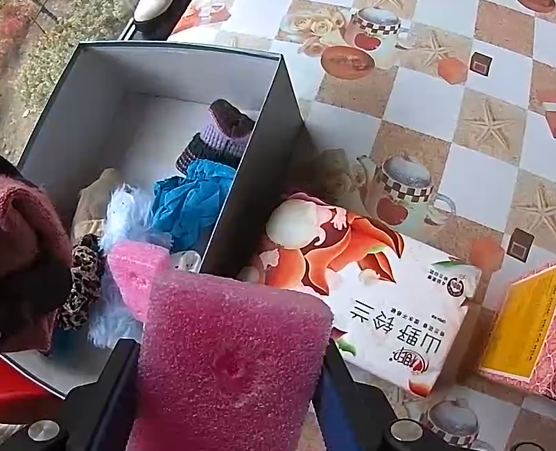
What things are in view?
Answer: A grey open box of small fabric items, a white carton with orange flowers, a yellow and red box, a patterned tablecloth and pink gripper pads.
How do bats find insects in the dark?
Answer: Many bats make high-pitched calls and listen for the echoes.
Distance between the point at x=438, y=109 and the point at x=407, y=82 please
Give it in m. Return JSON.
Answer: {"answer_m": 0.039}
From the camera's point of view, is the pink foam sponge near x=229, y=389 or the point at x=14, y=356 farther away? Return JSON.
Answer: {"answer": "point at x=14, y=356"}
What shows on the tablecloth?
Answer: Checks with teapots, cups and starfish
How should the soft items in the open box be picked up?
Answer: With a gentle pinch from above
